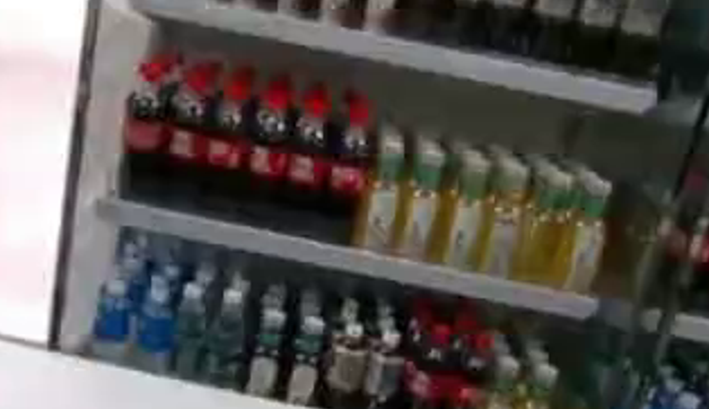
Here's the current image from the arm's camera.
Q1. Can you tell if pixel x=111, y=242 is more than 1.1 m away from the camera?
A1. yes

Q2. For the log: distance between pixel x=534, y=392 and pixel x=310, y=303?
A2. A string stretched from pixel x=534, y=392 to pixel x=310, y=303 would measure 0.44 m.

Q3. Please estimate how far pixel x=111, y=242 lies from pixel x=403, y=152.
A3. The segment joining pixel x=111, y=242 and pixel x=403, y=152 has a length of 0.68 m.

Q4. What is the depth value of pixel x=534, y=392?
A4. In this image, the depth of pixel x=534, y=392 is roughly 1.39 m.

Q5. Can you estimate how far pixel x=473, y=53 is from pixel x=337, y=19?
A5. The actual distance between pixel x=337, y=19 and pixel x=473, y=53 is close to 0.23 m.

